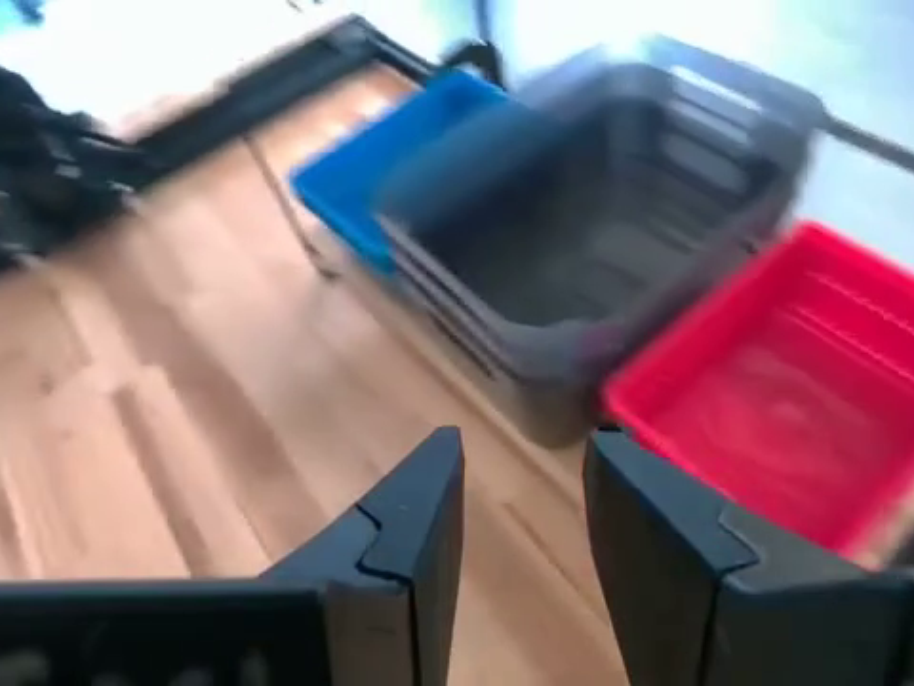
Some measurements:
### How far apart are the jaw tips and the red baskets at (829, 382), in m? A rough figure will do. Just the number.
0.29

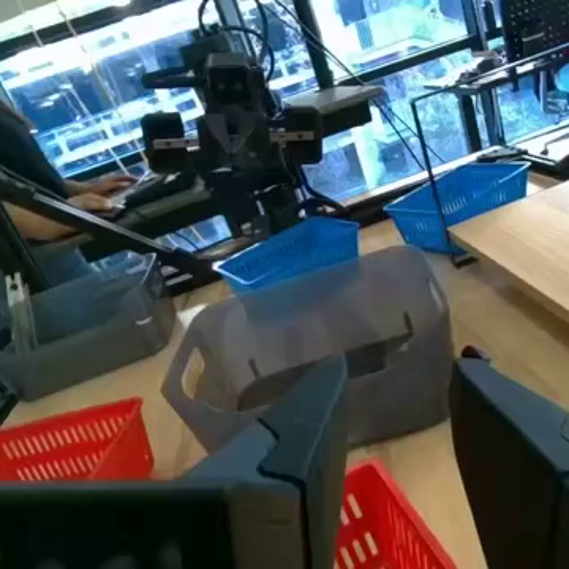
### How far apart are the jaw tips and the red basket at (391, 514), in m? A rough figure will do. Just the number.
0.15

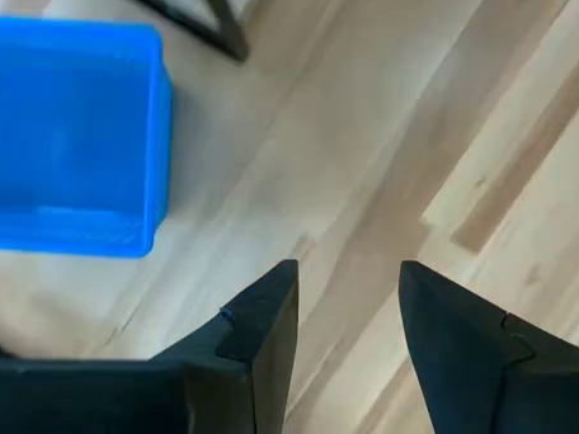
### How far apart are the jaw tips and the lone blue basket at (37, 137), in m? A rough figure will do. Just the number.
0.25

